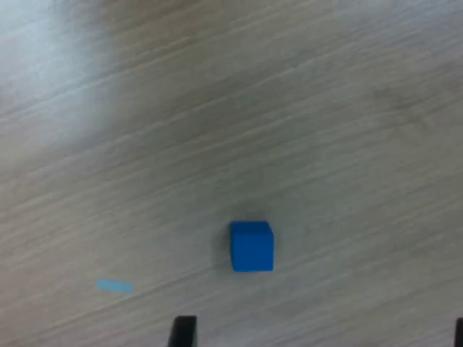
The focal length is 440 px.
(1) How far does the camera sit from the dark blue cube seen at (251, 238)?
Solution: 276 mm.
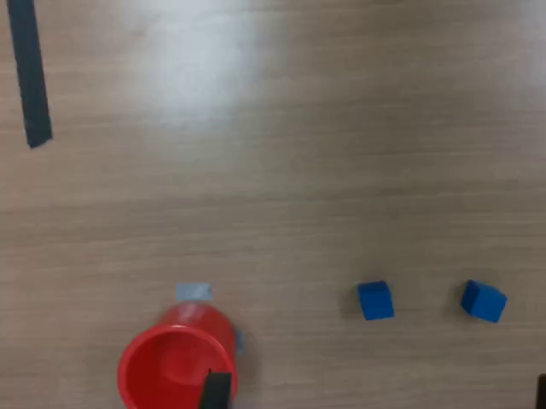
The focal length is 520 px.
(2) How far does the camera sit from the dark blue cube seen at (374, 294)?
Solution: 451 mm.
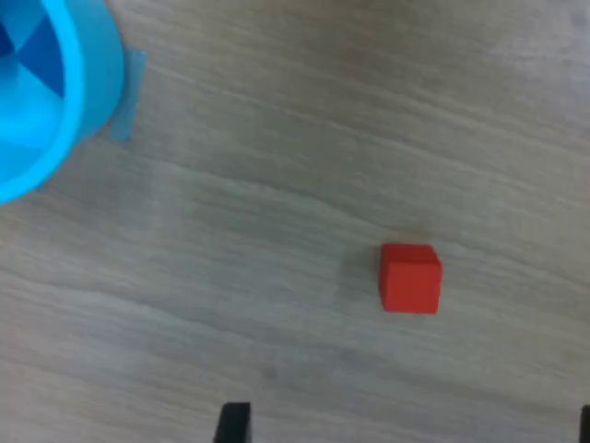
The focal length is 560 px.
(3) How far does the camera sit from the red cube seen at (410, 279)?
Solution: 259 mm.
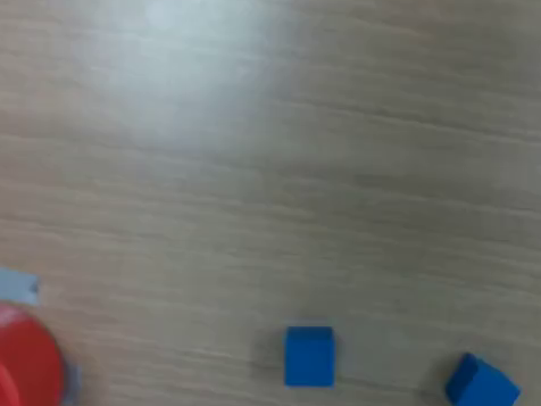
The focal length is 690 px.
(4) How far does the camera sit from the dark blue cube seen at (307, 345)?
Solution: 353 mm.
